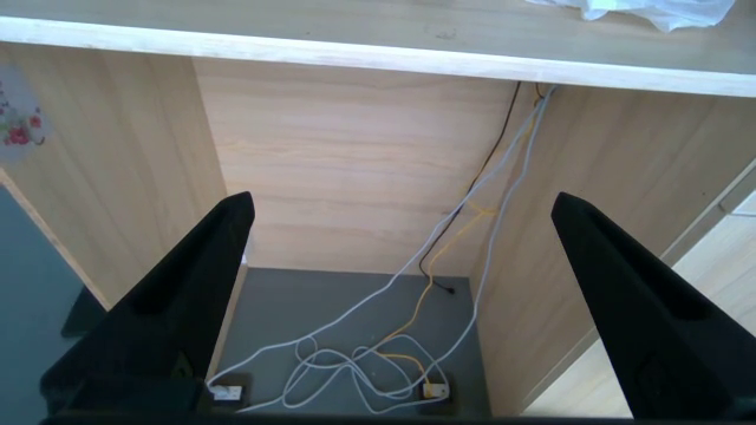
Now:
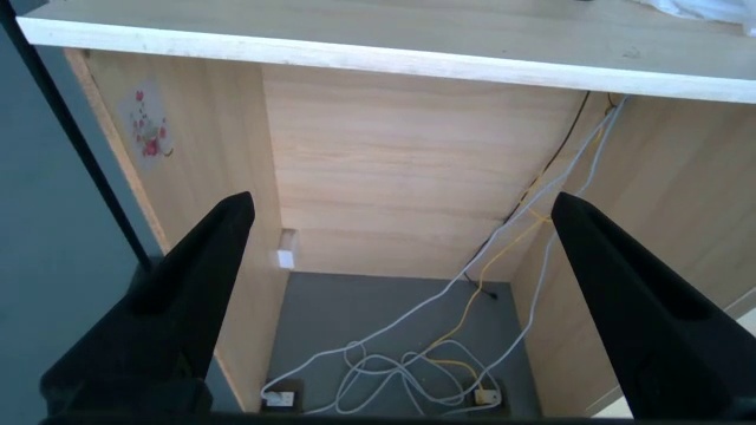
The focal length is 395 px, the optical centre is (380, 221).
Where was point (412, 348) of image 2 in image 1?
[364, 343]
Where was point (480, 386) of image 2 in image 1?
[426, 380]
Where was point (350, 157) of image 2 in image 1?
[290, 152]
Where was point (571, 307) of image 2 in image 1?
[512, 300]
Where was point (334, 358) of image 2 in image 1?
[283, 352]
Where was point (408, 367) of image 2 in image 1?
[357, 362]
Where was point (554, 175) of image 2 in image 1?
[492, 167]
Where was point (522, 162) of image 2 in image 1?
[463, 155]
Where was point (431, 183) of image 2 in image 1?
[375, 177]
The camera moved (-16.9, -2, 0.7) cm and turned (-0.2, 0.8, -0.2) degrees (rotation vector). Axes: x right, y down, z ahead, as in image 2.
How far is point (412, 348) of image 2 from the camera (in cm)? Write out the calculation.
Same point in image 1: (364, 343)
Lens distortion: small
Without the rotation = (364, 343) rotated by (0.2, -0.8, 0.2) degrees = (358, 342)
Shift in x = 358 - 412 = -54 px
Pixels from centre = 358 - 380 = -22 px
Depth = (focal length * move right - pixels from centre * move ahead) / shift = (395 * (-16.9) - (-22) * 0.7) / (-54) = (-6675.5 - (-15.4)) / (-54) = -6660.1 / (-54) = 123.3 cm
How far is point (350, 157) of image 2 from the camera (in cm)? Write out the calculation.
Same point in image 1: (290, 152)
Lens distortion: small
Without the rotation = (290, 152) rotated by (0.2, -0.8, 0.2) degrees = (284, 150)
Shift in x = 284 - 350 = -66 px
Pixels from centre = 284 - 380 = -96 px
Depth = (focal length * move right - pixels from centre * move ahead) / shift = (395 * (-16.9) - (-96) * 0.7) / (-66) = (-6675.5 - (-67.2)) / (-66) = -6608.3 / (-66) = 100.1 cm
